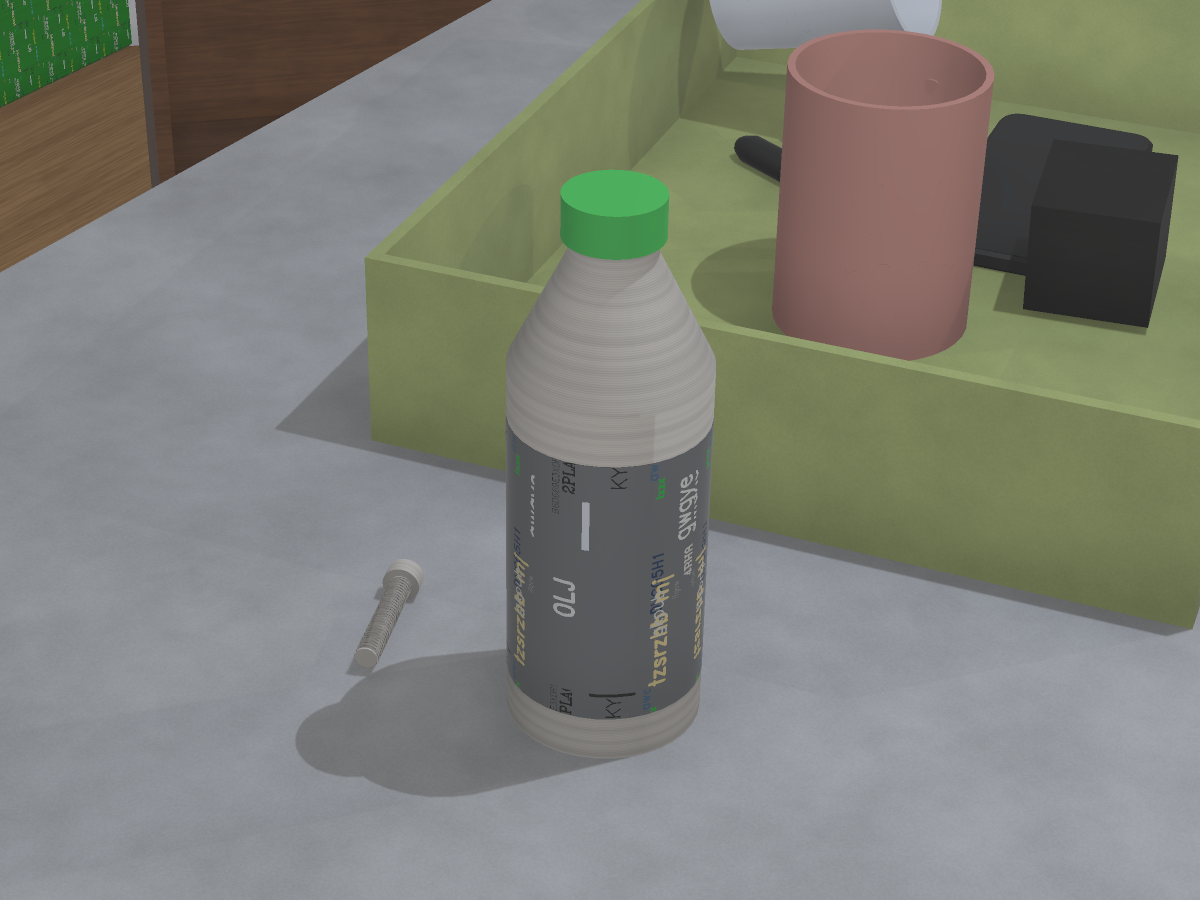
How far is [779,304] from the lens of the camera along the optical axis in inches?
37.45

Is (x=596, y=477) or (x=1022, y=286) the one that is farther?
(x=1022, y=286)

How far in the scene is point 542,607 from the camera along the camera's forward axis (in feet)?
2.319

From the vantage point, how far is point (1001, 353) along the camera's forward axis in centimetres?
94.1

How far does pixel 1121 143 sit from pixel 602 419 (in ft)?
1.658

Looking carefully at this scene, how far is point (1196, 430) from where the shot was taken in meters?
0.755

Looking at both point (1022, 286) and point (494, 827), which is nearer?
point (494, 827)

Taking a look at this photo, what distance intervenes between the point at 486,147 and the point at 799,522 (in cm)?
20.4

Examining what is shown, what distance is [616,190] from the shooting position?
664 mm

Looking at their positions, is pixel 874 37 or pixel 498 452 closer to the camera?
pixel 498 452

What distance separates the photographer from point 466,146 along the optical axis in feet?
3.623

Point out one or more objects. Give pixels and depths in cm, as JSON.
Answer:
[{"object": "bottle", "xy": [608, 484], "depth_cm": 67.7}, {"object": "block", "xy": [1099, 232], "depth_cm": 93.3}]

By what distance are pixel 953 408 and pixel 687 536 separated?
0.130m

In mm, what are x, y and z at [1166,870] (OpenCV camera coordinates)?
(162, 120, 690)

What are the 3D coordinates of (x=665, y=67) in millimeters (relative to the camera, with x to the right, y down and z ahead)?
(30, -174, 1094)

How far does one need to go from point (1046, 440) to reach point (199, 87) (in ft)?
6.720

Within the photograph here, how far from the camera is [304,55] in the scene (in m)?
2.706

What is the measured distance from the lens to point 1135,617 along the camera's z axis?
796mm
